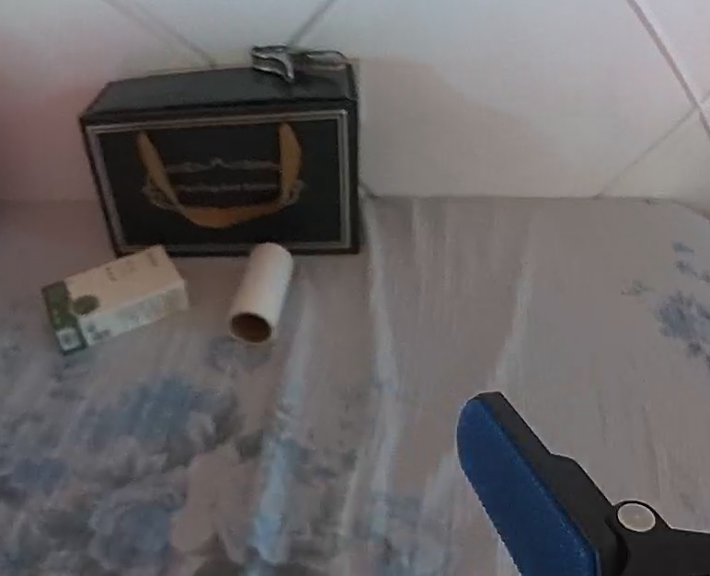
Input: The spot at (682, 262) or the cloth at (329, 523), farther from camera?
Output: The spot at (682, 262)
Input: I'd like the distance from the camera to the spot at (9, 103). Give it in cm.
Output: About 58.0 centimetres
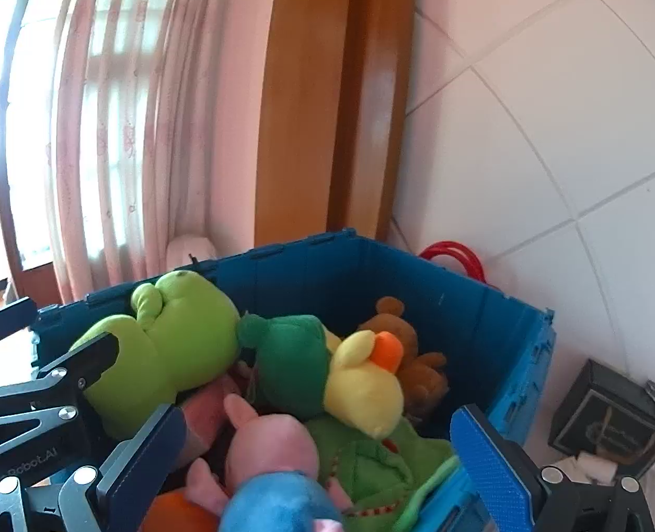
Input: The yellow duck at (362, 378) or the pink pig at (266, 447), farther from camera?
Output: The yellow duck
Input: I'd like the distance from the camera to the spot at (168, 396). Give it in cm.
Output: About 25.7 centimetres
